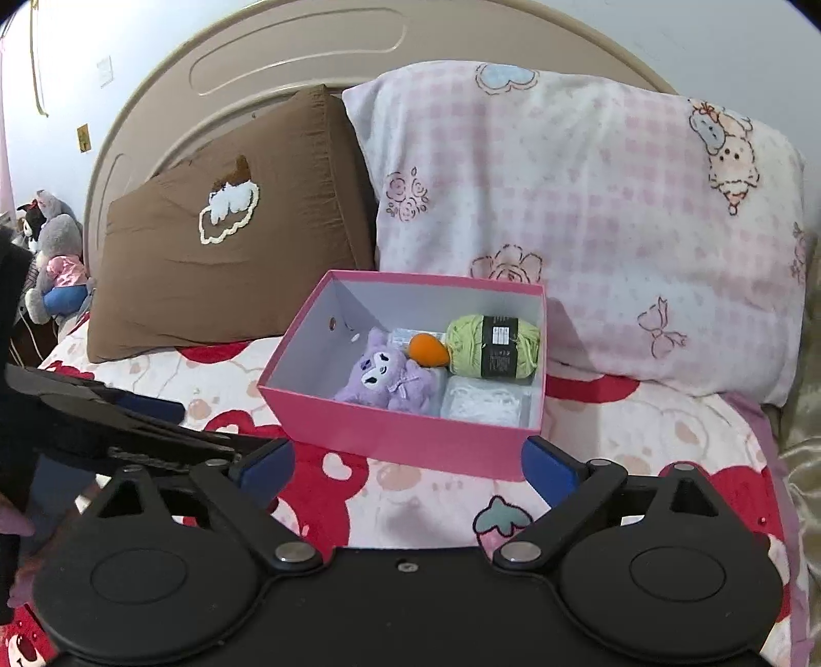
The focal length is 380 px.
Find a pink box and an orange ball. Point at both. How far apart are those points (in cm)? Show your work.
Pink box: at (314, 357), depth: about 49.0 cm
Orange ball: at (426, 350), depth: about 46.1 cm
Gap in the image plane: about 14.4 cm
Depth gap = 49.0 - 46.1 = 2.9 cm
Total distance = sqrt(gap in the image plane^2 + depth gap^2) = sqrt(14.4^2 + 2.9^2) = 14.7 cm
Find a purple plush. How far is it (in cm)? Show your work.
Position in the image: (386, 378)
Edge pixels: (356, 363), (429, 403)
Size in pixels = sqrt((429 - 356)^2 + (403 - 363)^2) = 83 px
Actual size: about 9.7 cm
Depth = focal length * actual size / size in pixels = 380 * 9.7 / 83 = 44.4 cm
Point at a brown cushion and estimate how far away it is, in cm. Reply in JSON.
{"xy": [172, 283], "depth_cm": 55.2}
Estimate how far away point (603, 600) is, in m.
0.042
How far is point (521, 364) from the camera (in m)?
0.429
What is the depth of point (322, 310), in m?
0.498
